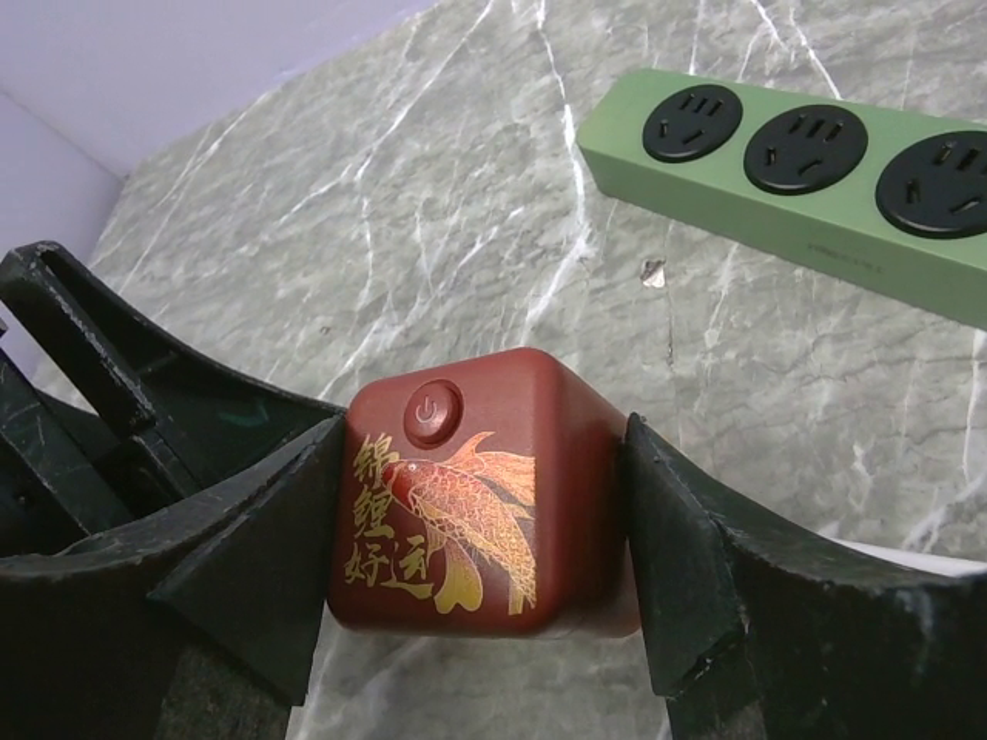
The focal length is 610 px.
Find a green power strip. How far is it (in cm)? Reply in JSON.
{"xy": [927, 261], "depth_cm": 19.1}
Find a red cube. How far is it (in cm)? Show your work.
Location: (481, 528)
Endpoints: (484, 356), (484, 635)
Apparent size = 635 − 356 = 279 px
Real size ≈ 5.7 cm
Depth = focal length × real size / apparent size = 610 × 5.7 / 279 = 12.5 cm
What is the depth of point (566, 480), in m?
0.120
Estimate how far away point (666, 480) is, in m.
0.108
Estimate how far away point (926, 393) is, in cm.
20.1
